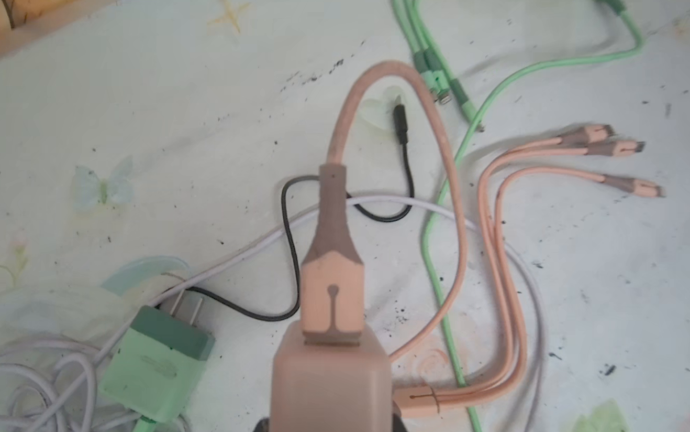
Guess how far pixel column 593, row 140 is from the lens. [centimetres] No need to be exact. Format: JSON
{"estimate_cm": 23}
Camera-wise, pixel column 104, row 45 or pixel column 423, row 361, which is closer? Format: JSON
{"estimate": "pixel column 423, row 361"}
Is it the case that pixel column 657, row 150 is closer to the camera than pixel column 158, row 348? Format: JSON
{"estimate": false}
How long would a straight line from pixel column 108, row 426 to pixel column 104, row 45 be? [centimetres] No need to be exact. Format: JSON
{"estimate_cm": 24}
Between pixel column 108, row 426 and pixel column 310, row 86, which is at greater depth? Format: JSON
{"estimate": "pixel column 310, row 86"}
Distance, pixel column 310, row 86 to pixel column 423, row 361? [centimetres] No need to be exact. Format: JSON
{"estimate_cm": 18}
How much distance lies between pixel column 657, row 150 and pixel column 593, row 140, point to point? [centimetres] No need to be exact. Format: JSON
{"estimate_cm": 4}
